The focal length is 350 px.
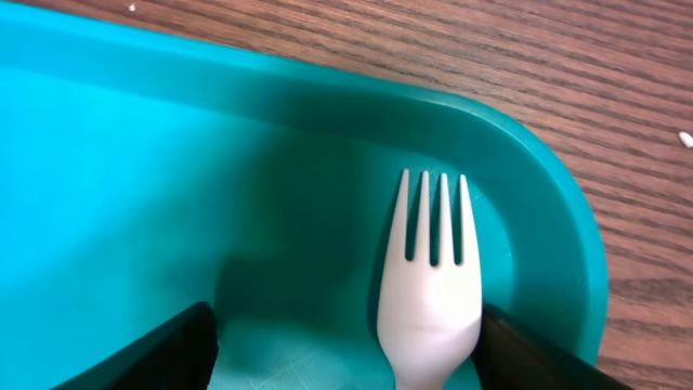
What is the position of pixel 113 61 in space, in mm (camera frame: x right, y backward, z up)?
(-60, -91, 35)

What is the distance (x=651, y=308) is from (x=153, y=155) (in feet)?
0.486

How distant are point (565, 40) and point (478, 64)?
25 millimetres

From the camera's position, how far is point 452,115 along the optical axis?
0.082 m

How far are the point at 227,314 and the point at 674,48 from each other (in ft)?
0.473

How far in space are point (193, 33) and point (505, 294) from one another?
4.50 inches

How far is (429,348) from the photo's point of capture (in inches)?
3.44

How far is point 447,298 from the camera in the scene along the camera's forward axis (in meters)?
0.087

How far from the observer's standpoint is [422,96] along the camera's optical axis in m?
0.081

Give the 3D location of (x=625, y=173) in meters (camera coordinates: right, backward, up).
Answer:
(0.079, -0.097, 0.006)

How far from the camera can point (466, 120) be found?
0.082 meters

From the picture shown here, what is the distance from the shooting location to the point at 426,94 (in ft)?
0.266

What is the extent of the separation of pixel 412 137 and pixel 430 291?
0.130ft

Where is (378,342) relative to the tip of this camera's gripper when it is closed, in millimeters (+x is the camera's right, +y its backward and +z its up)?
(10, -5, -8)

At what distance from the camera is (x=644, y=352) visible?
0.327 ft

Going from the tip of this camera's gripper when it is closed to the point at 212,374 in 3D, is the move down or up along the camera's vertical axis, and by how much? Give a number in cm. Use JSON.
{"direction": "down", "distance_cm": 1.8}

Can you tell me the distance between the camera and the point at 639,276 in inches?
3.88

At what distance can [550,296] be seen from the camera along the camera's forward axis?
8.9cm

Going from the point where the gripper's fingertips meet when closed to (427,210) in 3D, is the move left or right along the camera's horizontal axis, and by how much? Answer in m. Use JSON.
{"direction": "right", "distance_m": 0.023}

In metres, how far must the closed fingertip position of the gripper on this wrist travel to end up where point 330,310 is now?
0.006

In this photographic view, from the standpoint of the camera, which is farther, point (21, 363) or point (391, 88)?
point (21, 363)

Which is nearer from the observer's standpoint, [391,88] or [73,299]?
[391,88]

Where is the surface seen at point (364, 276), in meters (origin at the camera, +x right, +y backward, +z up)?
(0.006, -0.099, -0.023)

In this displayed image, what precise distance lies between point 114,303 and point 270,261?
48 mm
